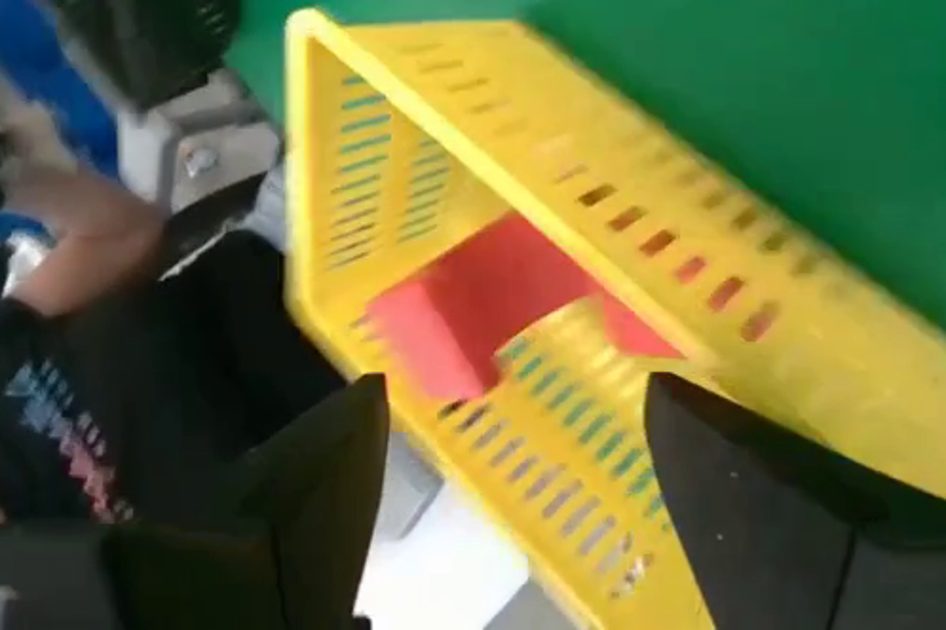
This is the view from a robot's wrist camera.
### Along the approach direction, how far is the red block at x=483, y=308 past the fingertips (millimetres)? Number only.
44

